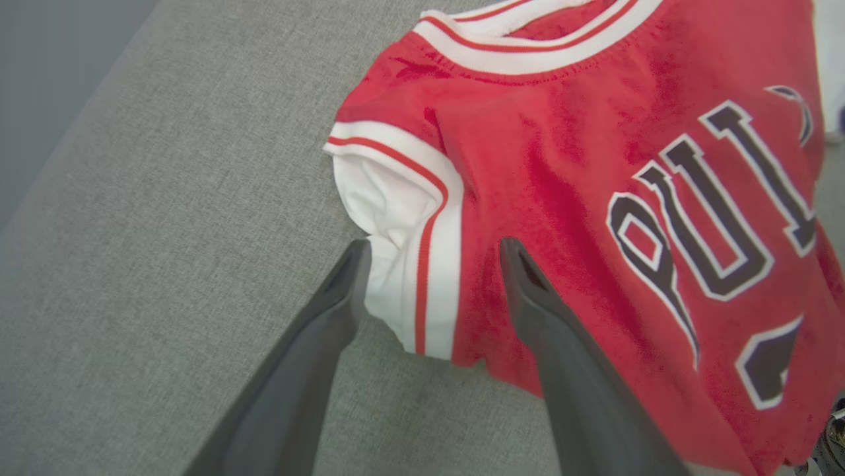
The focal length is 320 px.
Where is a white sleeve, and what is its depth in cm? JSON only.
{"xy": [400, 186], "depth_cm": 14.1}
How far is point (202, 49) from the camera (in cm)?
17.9
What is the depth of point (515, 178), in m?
0.132
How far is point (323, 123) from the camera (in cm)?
16.7
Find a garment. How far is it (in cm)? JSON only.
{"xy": [597, 127], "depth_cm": 14.0}
